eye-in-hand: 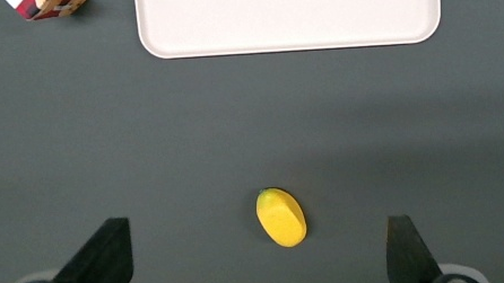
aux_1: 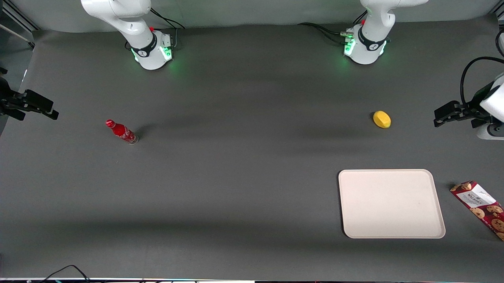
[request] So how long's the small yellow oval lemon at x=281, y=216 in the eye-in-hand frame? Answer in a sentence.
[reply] The real-world length of the small yellow oval lemon at x=281, y=216 in the eye-in-hand frame comes to approximately 8.1 cm.
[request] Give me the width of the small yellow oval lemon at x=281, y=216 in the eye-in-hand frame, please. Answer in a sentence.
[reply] From the image, the width of the small yellow oval lemon at x=281, y=216 in the eye-in-hand frame is estimated at 5.6 cm.
